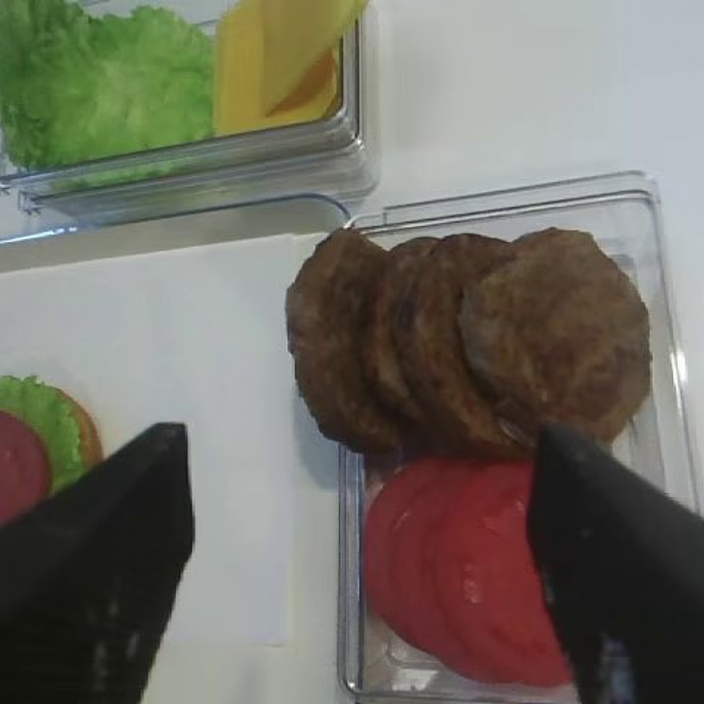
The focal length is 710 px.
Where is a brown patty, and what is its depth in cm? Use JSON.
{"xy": [327, 292], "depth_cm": 27.9}
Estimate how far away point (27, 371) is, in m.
0.409
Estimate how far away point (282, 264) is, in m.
0.382
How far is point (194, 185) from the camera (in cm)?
36.6
